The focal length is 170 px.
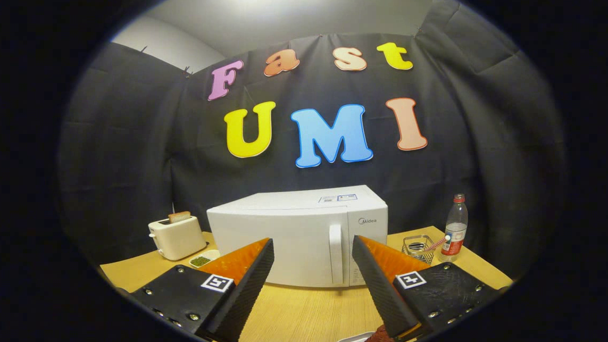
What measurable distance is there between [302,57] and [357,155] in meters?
0.739

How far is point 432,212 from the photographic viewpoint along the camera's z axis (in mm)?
625

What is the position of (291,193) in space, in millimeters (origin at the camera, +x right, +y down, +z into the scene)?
(-42, 82, 556)

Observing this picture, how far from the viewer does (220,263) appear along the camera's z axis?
9.4 centimetres

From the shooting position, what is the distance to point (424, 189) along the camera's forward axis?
0.642m

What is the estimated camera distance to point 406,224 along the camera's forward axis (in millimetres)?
649

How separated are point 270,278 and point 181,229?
0.396m

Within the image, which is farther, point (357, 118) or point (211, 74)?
point (211, 74)

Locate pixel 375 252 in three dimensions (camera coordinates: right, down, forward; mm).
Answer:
(54, 73, 114)

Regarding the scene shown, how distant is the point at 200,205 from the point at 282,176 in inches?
21.07

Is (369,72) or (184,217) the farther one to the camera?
(369,72)

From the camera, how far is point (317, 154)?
30.02 inches

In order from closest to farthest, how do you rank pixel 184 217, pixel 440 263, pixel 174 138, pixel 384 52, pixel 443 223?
pixel 440 263
pixel 184 217
pixel 443 223
pixel 384 52
pixel 174 138

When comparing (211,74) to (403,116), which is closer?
(403,116)

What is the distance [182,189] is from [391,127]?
3.926 ft

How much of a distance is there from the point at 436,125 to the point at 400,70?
1.374ft

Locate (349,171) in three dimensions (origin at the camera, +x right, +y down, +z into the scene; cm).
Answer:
(19.3, 0.3, 72.9)

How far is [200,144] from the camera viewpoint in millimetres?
886

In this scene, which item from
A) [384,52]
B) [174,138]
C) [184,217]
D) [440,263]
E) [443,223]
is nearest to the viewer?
[440,263]

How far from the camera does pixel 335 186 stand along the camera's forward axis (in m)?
0.738

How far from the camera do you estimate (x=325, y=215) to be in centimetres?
29.6

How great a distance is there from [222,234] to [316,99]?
2.478 feet

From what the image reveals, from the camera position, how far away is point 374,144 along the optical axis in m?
0.713
